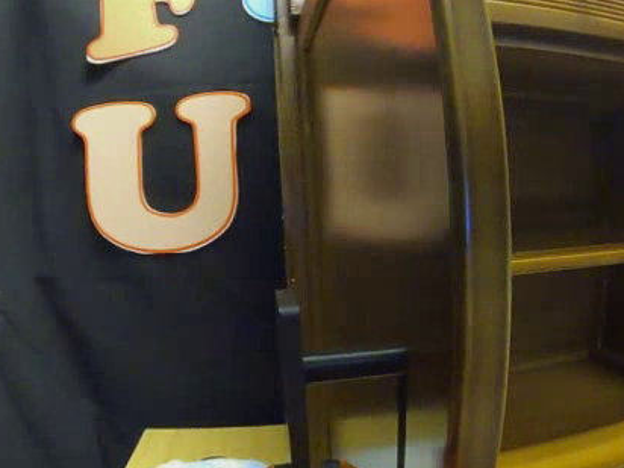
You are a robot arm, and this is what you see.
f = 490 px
Q1. Find the distance between the spot at column 197, row 161 and the camera.
A1. 85.2 cm

Q2. I wonder if the spot at column 468, row 446 is further away from the camera than the spot at column 141, row 87. Yes or no?
A2. no

Q3. Between the spot at column 468, row 446 and the spot at column 64, row 412, what's the distance?
A3. 97.2 cm

Q4. If I'm looking through this camera, how far away is the spot at column 64, row 412?
A4. 84.3 cm

